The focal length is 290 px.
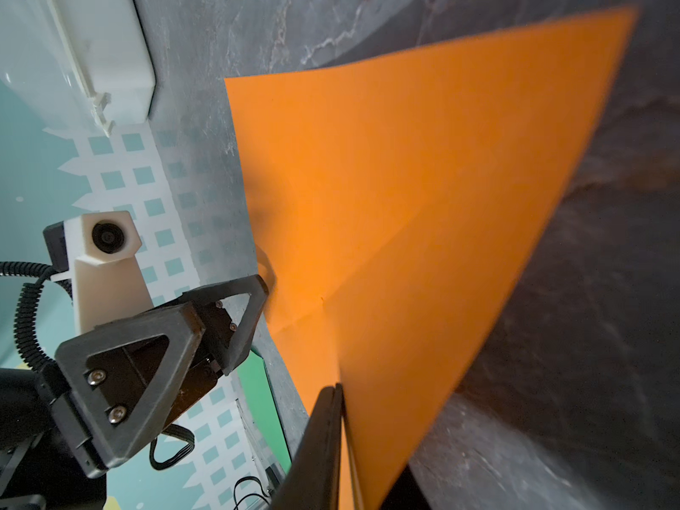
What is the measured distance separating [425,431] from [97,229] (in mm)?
231

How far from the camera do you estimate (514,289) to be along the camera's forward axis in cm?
6.6

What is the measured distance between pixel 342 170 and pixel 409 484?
0.08 m

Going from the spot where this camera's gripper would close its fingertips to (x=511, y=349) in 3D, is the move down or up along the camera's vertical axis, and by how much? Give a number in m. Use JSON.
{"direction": "up", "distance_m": 0.026}

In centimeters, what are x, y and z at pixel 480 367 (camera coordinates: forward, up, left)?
(8.1, -3.0, -4.0)

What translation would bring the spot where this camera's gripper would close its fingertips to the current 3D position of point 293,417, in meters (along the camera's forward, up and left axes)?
(0.184, -0.098, 0.047)

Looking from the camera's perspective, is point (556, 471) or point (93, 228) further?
point (93, 228)

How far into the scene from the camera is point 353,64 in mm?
83

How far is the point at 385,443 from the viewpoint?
0.255 feet

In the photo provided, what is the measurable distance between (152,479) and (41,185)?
0.58 m

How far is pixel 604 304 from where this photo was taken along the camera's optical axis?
53 millimetres

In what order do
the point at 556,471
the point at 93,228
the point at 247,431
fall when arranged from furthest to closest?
the point at 247,431 → the point at 93,228 → the point at 556,471

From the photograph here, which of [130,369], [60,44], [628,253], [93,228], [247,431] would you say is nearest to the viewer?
[628,253]

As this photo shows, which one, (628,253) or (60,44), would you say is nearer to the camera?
(628,253)

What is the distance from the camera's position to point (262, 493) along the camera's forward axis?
0.68 m

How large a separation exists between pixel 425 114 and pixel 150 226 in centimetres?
66.5

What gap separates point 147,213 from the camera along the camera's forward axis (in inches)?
23.12

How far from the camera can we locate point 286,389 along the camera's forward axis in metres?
0.27

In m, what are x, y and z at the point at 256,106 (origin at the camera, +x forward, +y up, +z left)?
(0.141, 0.069, 0.041)

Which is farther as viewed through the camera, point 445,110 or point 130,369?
point 130,369

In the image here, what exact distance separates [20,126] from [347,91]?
673 millimetres

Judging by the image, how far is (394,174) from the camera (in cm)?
7.6

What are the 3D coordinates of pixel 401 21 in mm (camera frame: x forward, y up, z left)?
(67, 53, -15)

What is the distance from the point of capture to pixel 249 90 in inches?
5.66

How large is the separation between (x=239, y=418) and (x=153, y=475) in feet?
0.61

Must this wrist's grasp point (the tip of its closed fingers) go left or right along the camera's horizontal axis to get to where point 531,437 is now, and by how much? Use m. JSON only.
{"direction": "right", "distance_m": 0.047}

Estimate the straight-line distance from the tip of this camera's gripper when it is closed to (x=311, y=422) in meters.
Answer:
0.02
